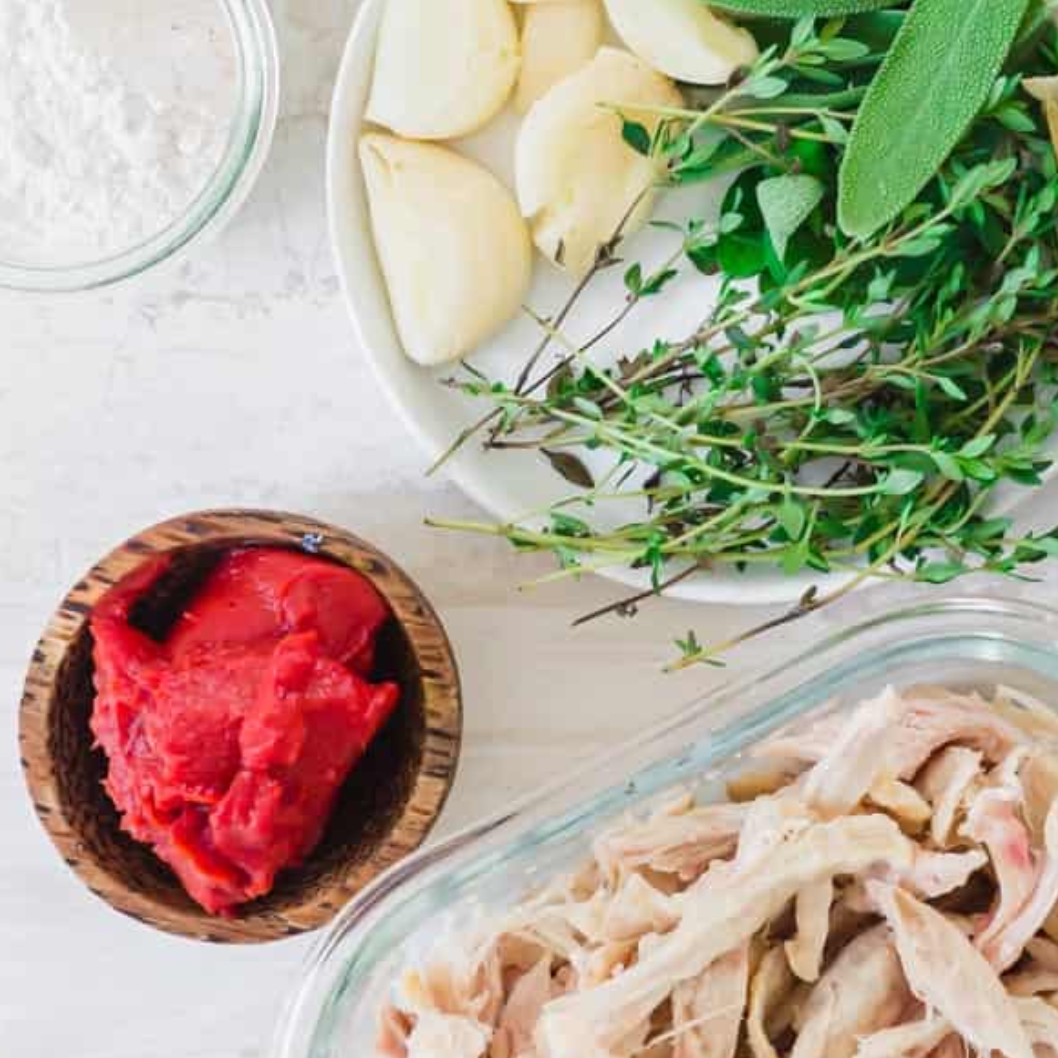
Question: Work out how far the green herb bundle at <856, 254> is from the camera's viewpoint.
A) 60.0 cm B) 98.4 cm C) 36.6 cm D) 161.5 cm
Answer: A)

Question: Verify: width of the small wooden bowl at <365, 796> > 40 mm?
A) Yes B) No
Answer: A)

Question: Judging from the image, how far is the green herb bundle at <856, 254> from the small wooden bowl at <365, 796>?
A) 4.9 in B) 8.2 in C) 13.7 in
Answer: A)

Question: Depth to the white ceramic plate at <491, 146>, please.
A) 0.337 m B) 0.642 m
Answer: B)

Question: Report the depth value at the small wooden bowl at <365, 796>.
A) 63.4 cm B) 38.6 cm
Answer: A)

